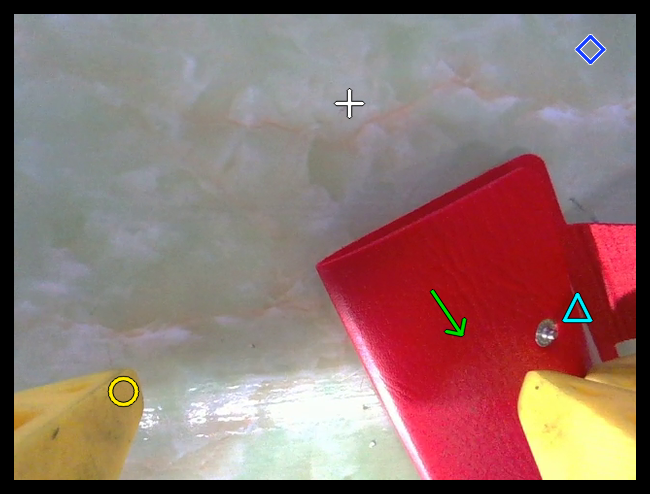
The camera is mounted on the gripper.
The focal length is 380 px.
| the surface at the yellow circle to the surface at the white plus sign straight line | 102mm. |
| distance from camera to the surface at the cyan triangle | 127mm. |
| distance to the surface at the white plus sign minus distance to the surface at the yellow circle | 35mm. |
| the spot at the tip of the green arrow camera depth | 117mm. |
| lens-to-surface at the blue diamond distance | 133mm. |
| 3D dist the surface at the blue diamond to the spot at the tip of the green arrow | 110mm. |
